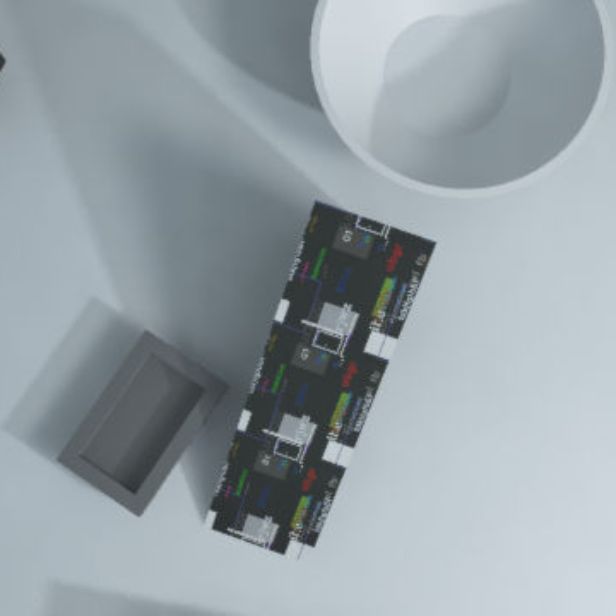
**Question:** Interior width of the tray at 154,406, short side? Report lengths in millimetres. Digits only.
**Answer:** 35

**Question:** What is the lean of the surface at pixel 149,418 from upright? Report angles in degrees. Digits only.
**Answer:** 90

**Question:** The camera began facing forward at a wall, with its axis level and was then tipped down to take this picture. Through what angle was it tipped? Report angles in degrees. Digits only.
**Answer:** 84

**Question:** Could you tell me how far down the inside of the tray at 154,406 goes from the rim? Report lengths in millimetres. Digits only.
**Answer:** 8

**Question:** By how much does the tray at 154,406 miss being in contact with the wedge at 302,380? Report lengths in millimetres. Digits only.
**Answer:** 12

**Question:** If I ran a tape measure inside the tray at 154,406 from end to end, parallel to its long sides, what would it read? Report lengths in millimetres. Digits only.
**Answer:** 64

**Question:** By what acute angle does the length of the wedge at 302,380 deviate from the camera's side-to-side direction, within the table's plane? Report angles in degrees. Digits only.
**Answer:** 71

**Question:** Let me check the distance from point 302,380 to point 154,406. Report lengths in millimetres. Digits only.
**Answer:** 84

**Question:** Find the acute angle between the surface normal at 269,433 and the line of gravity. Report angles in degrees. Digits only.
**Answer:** 27

